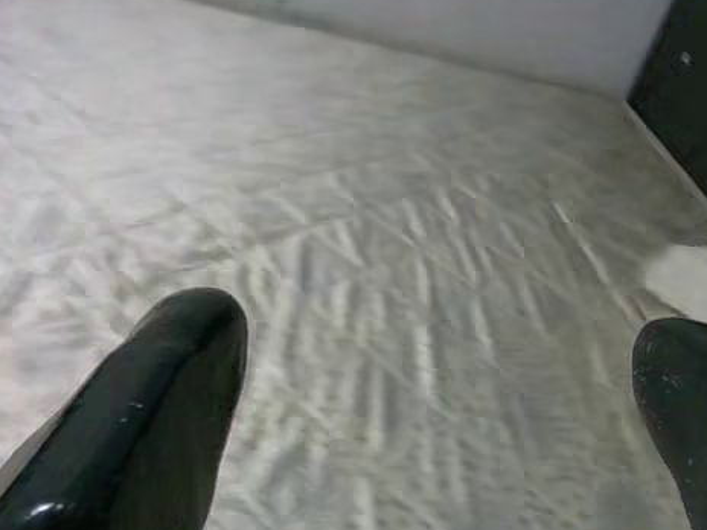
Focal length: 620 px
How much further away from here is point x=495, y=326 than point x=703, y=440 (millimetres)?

617 millimeters.

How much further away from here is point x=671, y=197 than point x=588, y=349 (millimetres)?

362 millimeters.

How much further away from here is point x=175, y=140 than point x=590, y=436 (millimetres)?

282 millimeters.

